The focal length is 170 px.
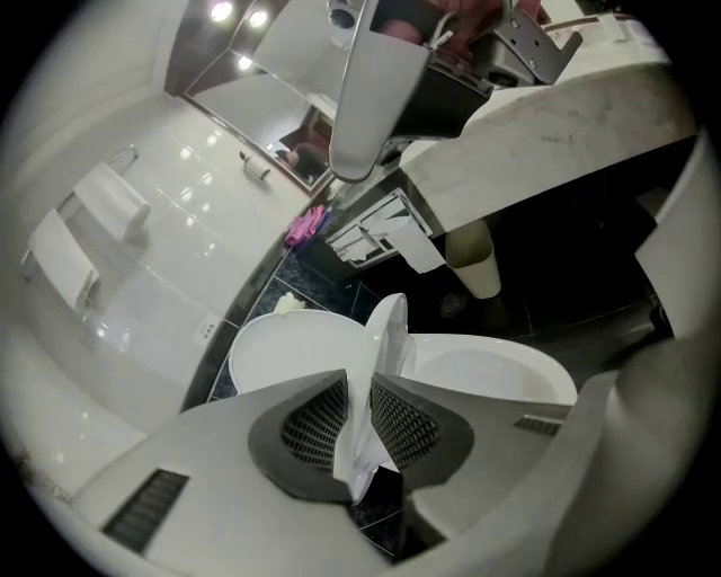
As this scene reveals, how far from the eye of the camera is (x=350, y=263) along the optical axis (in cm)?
63.6

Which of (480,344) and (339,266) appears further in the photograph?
(339,266)

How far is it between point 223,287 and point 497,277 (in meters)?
1.097

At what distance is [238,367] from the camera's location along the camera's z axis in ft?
1.028

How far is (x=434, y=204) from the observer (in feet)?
1.231

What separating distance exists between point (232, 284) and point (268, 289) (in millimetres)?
127

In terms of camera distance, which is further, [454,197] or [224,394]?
[224,394]

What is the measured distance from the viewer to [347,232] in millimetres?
516

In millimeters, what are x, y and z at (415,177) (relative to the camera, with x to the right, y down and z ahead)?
(126, -244, 333)

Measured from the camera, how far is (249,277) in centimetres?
54.0

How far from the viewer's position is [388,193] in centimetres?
38.1

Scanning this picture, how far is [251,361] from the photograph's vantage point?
13.25 inches

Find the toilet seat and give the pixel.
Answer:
(388, 333)

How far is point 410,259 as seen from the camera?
1.729 feet

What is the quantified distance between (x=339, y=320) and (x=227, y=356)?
0.377 meters

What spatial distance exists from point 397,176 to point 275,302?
21.81 inches

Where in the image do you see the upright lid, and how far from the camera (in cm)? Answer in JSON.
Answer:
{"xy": [286, 354], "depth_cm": 38.5}

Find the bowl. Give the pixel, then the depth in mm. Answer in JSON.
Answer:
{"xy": [496, 371], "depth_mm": 327}

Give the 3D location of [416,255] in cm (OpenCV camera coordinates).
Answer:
(17.7, -9.7, 50.6)

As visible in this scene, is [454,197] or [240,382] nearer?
[240,382]
